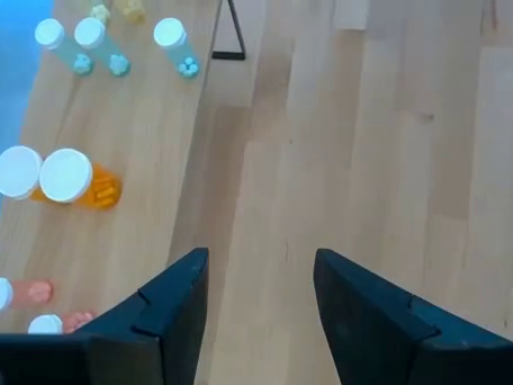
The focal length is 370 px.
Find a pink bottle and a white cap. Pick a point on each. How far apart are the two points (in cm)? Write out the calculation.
Pink bottle: at (7, 293), depth ~ 30.2 cm
White cap: at (17, 167), depth ~ 31.3 cm
Difference in the image plane ~ 10.6 cm
Depth difference = 31.3 - 30.2 = 1.1 cm
Straight-line distance = sqrt(difference in the image plane**2 + depth difference**2) = sqrt(10.6**2 + 1.1**2) = 10.7 cm
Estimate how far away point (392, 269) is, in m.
0.44
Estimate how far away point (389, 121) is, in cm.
47.0
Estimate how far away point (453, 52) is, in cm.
47.0
